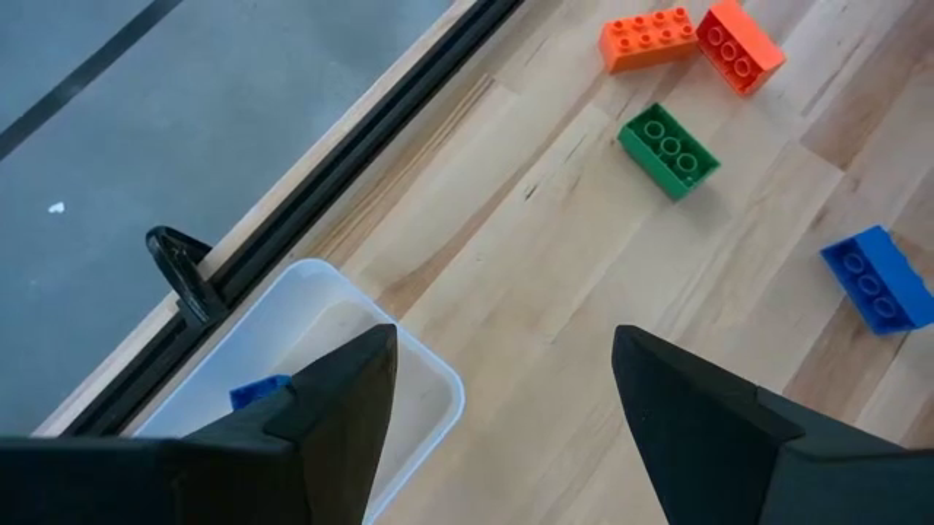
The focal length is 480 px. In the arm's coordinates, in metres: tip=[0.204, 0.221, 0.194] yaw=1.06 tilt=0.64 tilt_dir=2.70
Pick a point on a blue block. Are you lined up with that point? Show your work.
Blue block: pixel (877, 276)
Going straight down, the gripper lands at: (505, 386)
Gap right in the picture ≈ 0.233 m
Gap up in the picture ≈ 0.064 m
Picture right, in the arm's axes = (cos(yaw), sin(yaw)) = (cos(1.06), sin(1.06)) = (0.489, 0.872)
Picture up, in the arm's axes = (-sin(yaw), cos(yaw)) = (-0.872, 0.489)
Move = gap right * picture right + gap up * picture up = 0.233 * (0.489, 0.872) + 0.064 * (-0.872, 0.489) = (0.058, 0.234) m
Target = tip + move = (0.204, 0.221) + (0.058, 0.234) = (0.262, 0.455) m
Length of the move = sqrt(0.058^2 + 0.234^2) = 0.241 m
Lined up (within 0.02 m)? 0.241 >= 0.02, so no
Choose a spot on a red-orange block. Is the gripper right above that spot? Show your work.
Red-orange block: pixel (650, 38)
Going straight down, the gripper lands at: (505, 386)
Gap right in the picture ≈ 0.114 m
Gap up in the picture ≈ 0.251 m
Picture right, in the arm's axes = (cos(yaw), sin(yaw)) = (cos(1.06), sin(1.06)) = (0.489, 0.872)
Picture up, in the arm's axes = (-sin(yaw), cos(yaw)) = (-0.872, 0.489)
Move = gap right * picture right + gap up * picture up = 0.114 * (0.489, 0.872) + 0.251 * (-0.872, 0.489) = (-0.163, 0.222) m
Target = tip + move = (0.204, 0.221) + (-0.163, 0.222) = (0.041, 0.443) m
Length of the move = sqrt((-0.163)^2 + 0.222^2) = 0.275 m
Lined up (within 0.02 m)? 0.275 >= 0.02, so no
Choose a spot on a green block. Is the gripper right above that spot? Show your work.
Green block: pixel (663, 148)
Going straight down, the gripper lands at: (505, 386)
Gap right in the picture ≈ 0.113 m
Gap up in the picture ≈ 0.160 m
Picture right, in the arm's axes = (cos(yaw), sin(yaw)) = (cos(1.06), sin(1.06)) = (0.489, 0.872)
Picture up, in the arm's axes = (-sin(yaw), cos(yaw)) = (-0.872, 0.489)
Move = gap right * picture right + gap up * picture up = 0.113 * (0.489, 0.872) + 0.160 * (-0.872, 0.489) = (-0.084, 0.177) m
Target = tip + move = (0.204, 0.221) + (-0.084, 0.177) = (0.120, 0.398) m
Length of the move = sqrt((-0.084)^2 + 0.177^2) = 0.196 m
Lined up (within 0.02 m)? 0.196 >= 0.02, so no
